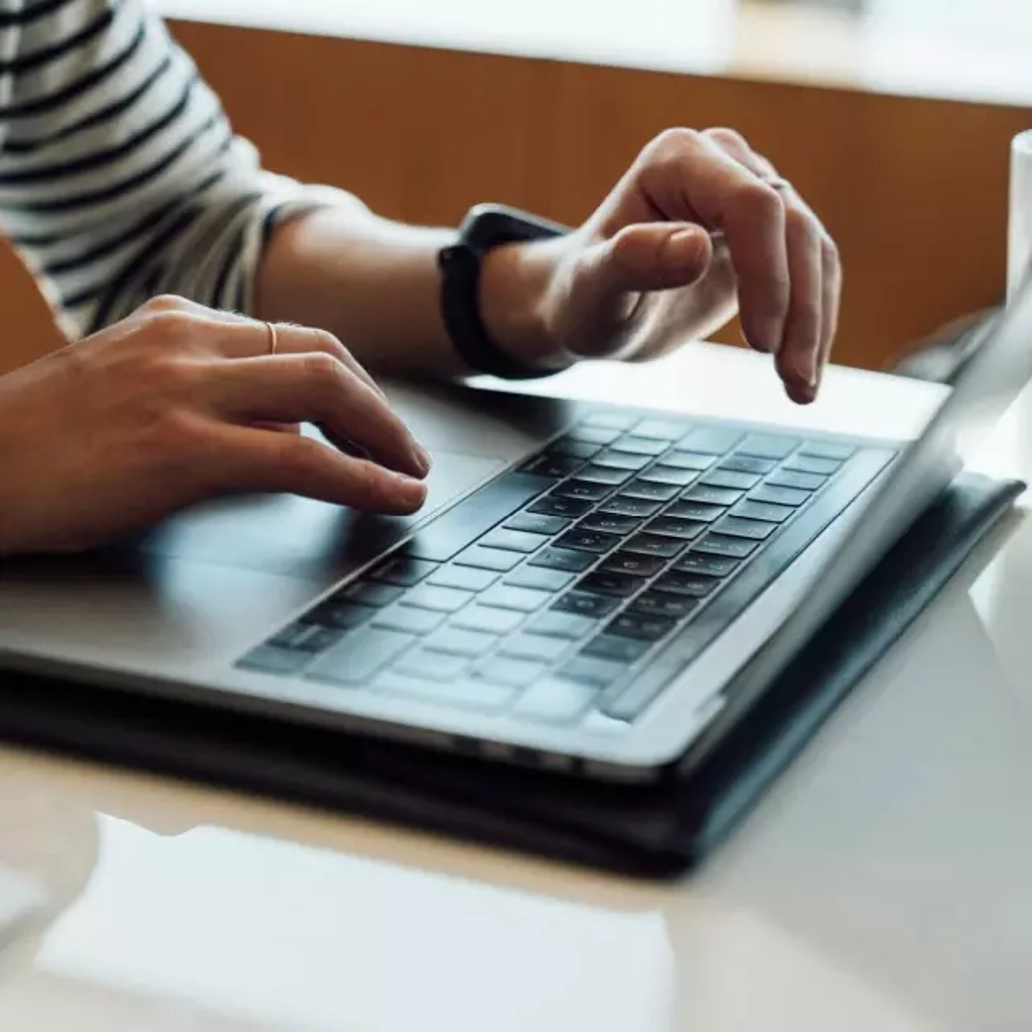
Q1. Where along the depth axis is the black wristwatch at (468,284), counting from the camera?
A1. 42.1 in

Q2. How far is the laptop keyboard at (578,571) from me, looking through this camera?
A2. 32.2 in

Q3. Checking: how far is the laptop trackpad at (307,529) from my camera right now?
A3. 33.6 in

